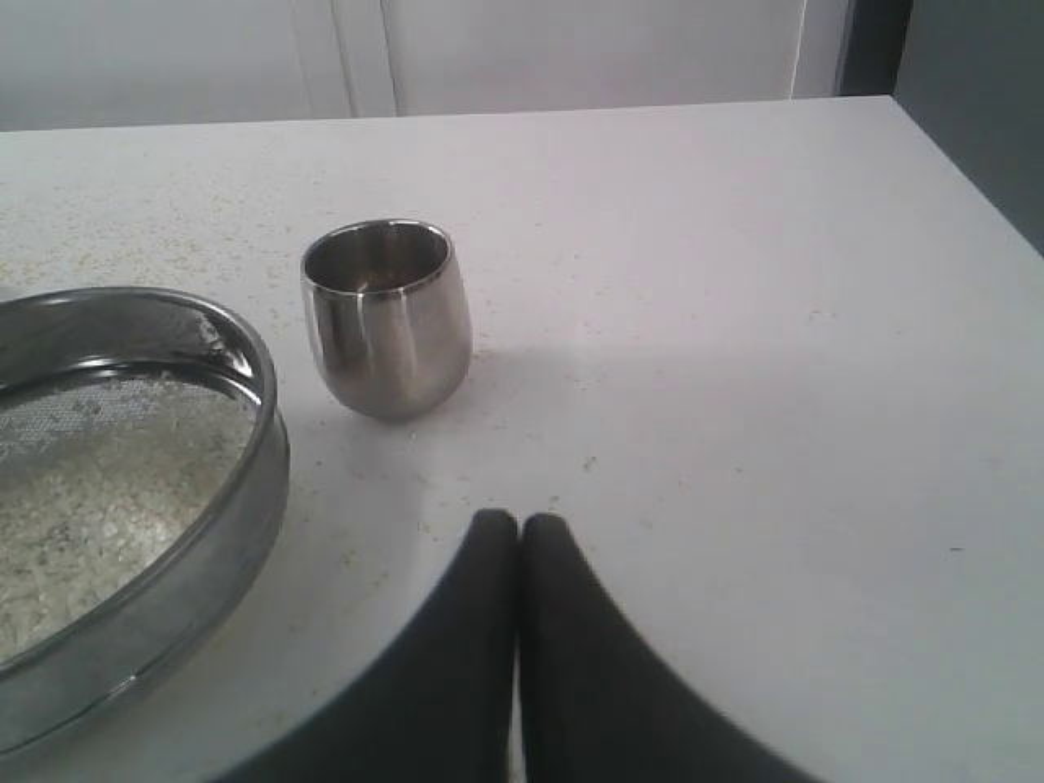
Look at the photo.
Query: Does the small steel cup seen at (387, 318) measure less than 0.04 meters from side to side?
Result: no
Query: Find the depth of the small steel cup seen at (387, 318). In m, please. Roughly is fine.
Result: 0.35 meters from the camera.
